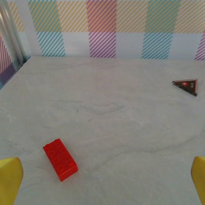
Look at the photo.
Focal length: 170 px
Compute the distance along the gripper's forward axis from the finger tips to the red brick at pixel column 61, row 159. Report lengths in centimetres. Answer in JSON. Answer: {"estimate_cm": 13.0}
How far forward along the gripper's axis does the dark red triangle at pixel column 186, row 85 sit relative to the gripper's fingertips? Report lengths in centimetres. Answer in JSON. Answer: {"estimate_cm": 33.4}
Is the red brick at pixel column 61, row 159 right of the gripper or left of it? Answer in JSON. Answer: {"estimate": "left"}
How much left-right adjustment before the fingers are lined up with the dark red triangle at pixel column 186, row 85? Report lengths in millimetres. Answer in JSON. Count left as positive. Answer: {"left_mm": -207}
